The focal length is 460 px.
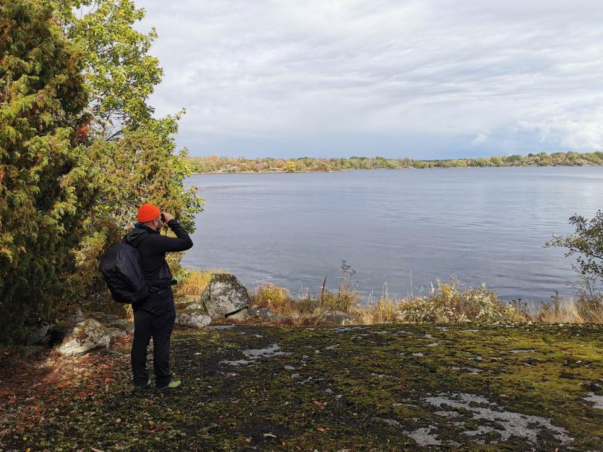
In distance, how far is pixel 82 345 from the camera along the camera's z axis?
279 inches

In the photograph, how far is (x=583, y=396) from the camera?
5.09 meters

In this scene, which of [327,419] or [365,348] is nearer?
[327,419]

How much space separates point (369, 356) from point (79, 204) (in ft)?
17.3

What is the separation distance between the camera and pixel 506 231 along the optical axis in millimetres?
43219

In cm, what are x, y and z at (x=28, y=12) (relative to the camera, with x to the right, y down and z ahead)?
(-413, -322, 698)

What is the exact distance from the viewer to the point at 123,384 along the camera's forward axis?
5969mm

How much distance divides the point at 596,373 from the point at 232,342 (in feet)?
17.6

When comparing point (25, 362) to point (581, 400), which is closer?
point (581, 400)

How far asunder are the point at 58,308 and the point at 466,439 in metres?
7.30

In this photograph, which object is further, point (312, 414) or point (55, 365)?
point (55, 365)

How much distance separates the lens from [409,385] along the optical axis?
5.61m

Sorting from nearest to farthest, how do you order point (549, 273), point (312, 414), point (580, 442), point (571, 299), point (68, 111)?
1. point (580, 442)
2. point (312, 414)
3. point (68, 111)
4. point (571, 299)
5. point (549, 273)

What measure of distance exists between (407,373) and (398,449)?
1.98m

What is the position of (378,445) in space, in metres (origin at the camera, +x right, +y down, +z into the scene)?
(0.70, 2.00, 4.21)

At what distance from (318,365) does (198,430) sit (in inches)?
88.8

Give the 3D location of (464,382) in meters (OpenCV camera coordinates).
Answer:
(1.96, 1.90, 5.59)

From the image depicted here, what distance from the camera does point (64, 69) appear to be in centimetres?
779

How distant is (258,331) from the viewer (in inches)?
352

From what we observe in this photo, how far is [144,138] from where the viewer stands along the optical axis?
1216 centimetres

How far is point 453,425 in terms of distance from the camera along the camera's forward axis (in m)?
4.52

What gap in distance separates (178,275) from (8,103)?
282 inches

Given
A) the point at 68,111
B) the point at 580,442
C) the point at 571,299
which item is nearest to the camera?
the point at 580,442
